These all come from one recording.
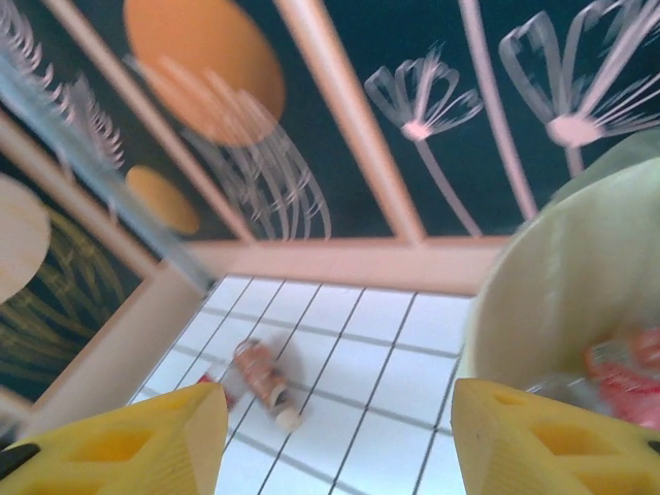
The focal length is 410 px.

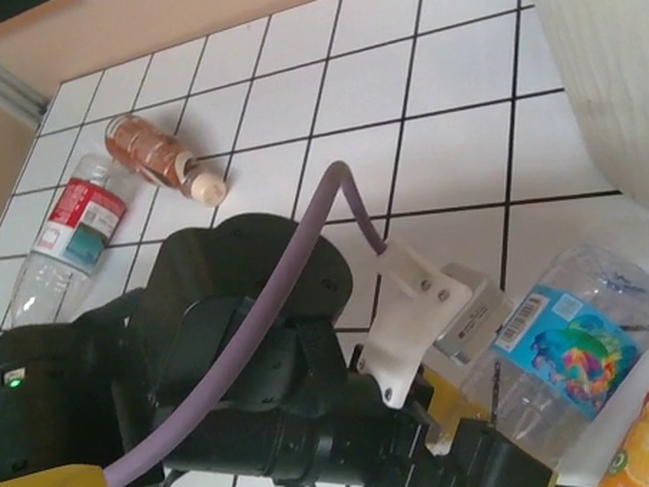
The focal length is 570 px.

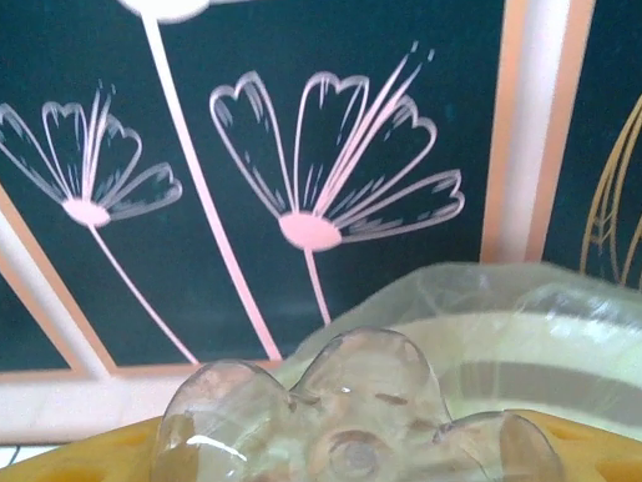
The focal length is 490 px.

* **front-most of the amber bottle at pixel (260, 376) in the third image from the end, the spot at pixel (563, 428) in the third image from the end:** The spot at pixel (563, 428) in the third image from the end.
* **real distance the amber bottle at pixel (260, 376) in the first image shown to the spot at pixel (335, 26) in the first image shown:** 47.3 centimetres.
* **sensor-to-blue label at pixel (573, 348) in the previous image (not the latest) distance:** 28.1 centimetres.
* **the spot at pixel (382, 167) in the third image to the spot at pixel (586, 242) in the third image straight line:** 15.3 centimetres.
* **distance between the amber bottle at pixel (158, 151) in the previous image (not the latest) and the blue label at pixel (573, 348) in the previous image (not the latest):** 46.2 centimetres.
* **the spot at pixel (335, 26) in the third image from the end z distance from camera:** 39.4 centimetres.
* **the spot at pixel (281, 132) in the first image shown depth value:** 53.4 centimetres.
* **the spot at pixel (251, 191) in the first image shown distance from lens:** 66.6 centimetres.
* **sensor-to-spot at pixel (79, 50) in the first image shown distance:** 59.0 centimetres.
